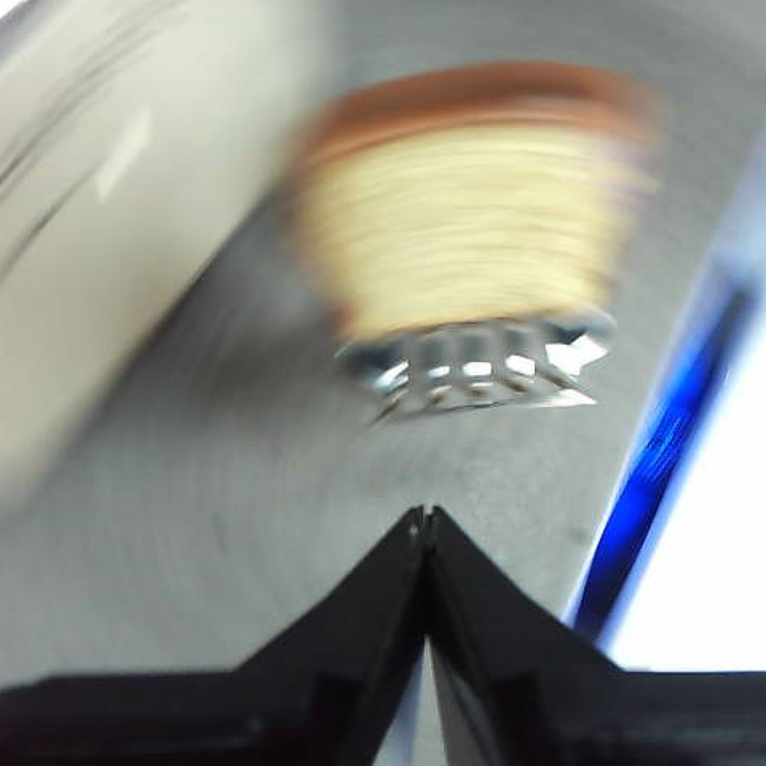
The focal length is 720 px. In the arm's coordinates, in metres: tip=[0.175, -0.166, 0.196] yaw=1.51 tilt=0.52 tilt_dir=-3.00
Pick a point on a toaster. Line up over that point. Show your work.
Toaster: pixel (48, 272)
Spot straight below the gripper: (477, 508)
Gap right in the picture ≈ -0.127 m
Gap up in the picture ≈ 0.076 m
Picture right, in the arm's axes = (cos(yaw), sin(yaw)) = (cos(1.51), sin(1.51)) = (0.061, 0.998)
Picture up, in the arm's axes = (-sin(yaw), cos(yaw)) = (-0.998, 0.061)
Move = gap right · picture right + gap up · picture up = -0.127 · (0.061, 0.998) + 0.076 · (-0.998, 0.061) = (-0.084, -0.122) m
Target = tip + move = (0.175, -0.166) + (-0.084, -0.122) = (0.091, -0.288) m
Distance to move = √((-0.084)² + (-0.122)²) = 0.148 m
Already lined up (within 0.02 m)? 0.148 ≥ 0.02, so no
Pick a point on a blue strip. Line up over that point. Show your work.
Blue strip: pixel (669, 449)
Spot straight below the gripper: (477, 508)
Gap right in the picture ≈ 0.085 m
Gap up in the picture ≈ 0.025 m
Picture right, in the arm's axes = (cos(yaw), sin(yaw)) = (cos(1.51), sin(1.51)) = (0.061, 0.998)
Picture up, in the arm's axes = (-sin(yaw), cos(yaw)) = (-0.998, 0.061)
Move = gap right · picture right + gap up · picture up = 0.085 · (0.061, 0.998) + 0.025 · (-0.998, 0.061) = (-0.020, 0.086) m
Target = tip + move = (0.175, -0.166) + (-0.020, 0.086) = (0.155, -0.080) m
Distance to move = √((-0.020)² + 0.086²) = 0.088 m
Already lined up (within 0.02 m)? 0.088 ≥ 0.02, so no
